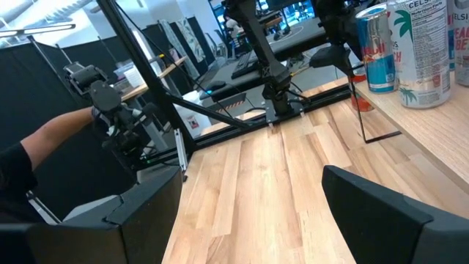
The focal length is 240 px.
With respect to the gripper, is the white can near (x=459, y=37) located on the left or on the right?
Right.

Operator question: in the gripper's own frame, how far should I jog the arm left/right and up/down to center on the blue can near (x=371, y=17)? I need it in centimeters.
20 centimeters right, 9 centimeters up.

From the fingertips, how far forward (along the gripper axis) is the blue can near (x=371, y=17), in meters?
0.29 meters.

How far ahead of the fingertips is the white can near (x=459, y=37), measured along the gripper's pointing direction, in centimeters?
23 centimeters.

